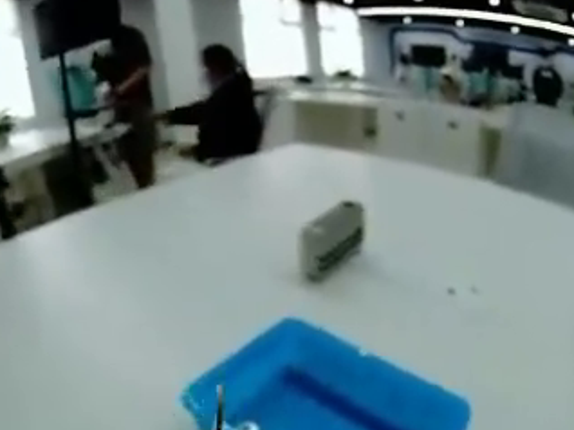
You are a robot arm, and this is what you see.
Does the camera see the blue container at column 351, row 421 from a shorter distance than the bench at column 78, row 329? Write 1 for yes and 0 for no.
Answer:
1
Say how far the bench at column 78, row 329 is from the blue container at column 351, row 421.
Answer:
1.0 ft
Distance of the spot at column 374, row 47 from the lens?
Answer:
19.1 ft
Say the depth of the spot at column 111, row 168.
Answer:
7.0 ft
